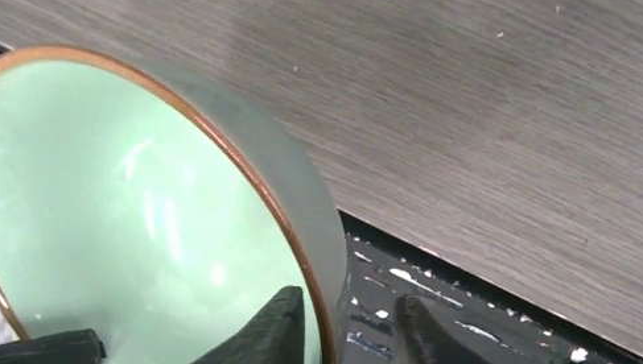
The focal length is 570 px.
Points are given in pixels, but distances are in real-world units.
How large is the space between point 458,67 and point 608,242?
0.334 feet

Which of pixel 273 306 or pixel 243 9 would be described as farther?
pixel 243 9

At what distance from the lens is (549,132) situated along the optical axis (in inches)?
9.39

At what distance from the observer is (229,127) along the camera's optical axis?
4.59 inches

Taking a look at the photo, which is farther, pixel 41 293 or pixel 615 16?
pixel 615 16

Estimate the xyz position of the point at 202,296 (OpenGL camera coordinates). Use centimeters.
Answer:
(-3.8, -3.7, -18.4)

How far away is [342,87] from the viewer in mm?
267

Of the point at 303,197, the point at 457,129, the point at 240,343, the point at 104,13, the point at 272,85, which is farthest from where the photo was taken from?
the point at 104,13

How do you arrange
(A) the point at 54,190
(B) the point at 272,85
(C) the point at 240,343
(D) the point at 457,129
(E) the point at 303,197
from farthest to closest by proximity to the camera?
(B) the point at 272,85
(D) the point at 457,129
(A) the point at 54,190
(E) the point at 303,197
(C) the point at 240,343

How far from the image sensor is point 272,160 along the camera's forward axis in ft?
0.397

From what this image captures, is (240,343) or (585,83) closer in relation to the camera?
(240,343)

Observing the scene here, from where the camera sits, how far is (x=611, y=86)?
0.733 feet

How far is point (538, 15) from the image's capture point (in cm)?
22.5

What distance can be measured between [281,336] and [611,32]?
18.4 cm

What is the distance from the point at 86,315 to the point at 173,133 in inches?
2.65

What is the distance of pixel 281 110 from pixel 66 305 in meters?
0.140

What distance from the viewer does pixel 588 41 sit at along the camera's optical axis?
222 mm

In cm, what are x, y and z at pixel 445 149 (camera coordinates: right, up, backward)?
(5.7, 1.4, -25.8)

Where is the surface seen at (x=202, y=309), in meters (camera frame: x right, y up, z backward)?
(-0.038, -0.041, -0.184)

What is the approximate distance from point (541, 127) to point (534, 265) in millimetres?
67

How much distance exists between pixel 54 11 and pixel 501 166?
23.9 cm

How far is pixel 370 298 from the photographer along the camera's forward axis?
0.302 metres

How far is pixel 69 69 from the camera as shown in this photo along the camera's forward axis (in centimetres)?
13.4
